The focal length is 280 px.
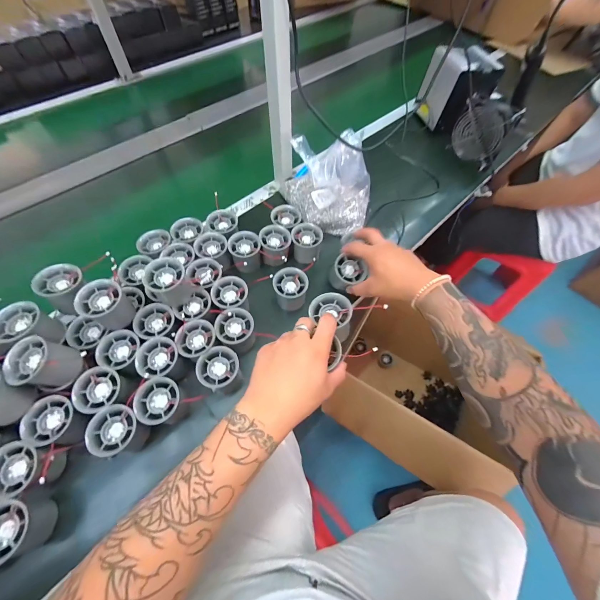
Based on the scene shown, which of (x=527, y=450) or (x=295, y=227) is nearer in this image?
(x=527, y=450)

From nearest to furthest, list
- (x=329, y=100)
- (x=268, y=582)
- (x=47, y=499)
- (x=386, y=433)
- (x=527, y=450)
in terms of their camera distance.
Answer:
1. (x=527, y=450)
2. (x=47, y=499)
3. (x=268, y=582)
4. (x=386, y=433)
5. (x=329, y=100)

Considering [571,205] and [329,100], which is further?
[329,100]

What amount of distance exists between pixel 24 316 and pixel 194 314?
20.9cm

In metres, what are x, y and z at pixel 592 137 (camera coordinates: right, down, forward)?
(0.741, -0.411, 0.717)

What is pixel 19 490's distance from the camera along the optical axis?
12.42 inches

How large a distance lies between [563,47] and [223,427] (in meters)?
1.83

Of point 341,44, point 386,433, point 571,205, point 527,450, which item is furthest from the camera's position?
point 341,44

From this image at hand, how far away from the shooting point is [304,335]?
1.083 feet

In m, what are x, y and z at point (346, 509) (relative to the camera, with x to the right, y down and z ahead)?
(0.158, 0.720, 0.972)

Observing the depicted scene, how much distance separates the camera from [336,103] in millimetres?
1942

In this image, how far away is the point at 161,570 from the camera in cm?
21.5

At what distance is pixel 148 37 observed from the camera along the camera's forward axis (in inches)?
35.86

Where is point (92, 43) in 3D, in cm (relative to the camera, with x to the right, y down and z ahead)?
(-60.5, -74.9, 82.8)

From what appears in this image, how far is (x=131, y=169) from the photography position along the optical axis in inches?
40.47

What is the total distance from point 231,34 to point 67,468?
57.20 inches

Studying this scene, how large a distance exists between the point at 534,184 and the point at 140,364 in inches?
48.01

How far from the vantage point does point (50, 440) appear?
34.2 centimetres

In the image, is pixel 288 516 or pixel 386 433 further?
pixel 386 433

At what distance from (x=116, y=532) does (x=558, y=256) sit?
1220mm

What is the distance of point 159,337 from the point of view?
15.92 inches

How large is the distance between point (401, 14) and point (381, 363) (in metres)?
1.60

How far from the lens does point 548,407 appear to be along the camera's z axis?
28.5 centimetres
